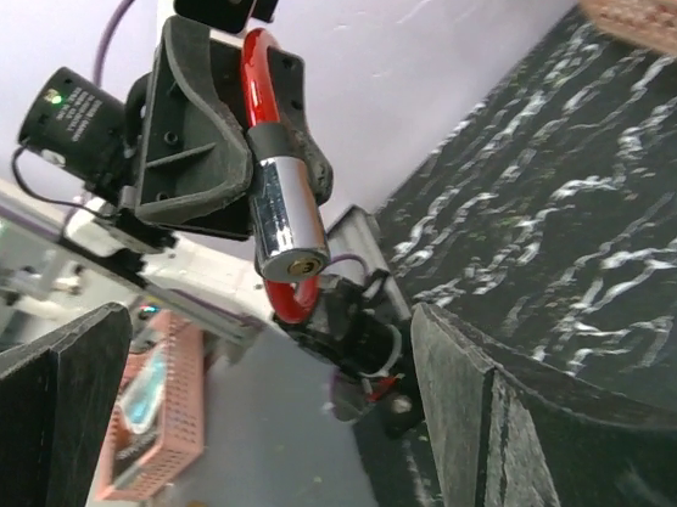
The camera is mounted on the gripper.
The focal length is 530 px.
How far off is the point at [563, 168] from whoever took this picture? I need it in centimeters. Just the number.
56.3

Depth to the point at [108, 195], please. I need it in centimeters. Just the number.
33.2

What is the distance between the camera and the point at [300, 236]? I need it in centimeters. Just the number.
17.6

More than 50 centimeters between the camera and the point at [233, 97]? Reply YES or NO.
NO

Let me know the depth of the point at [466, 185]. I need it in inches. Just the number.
26.3

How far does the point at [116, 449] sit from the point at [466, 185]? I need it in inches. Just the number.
29.7

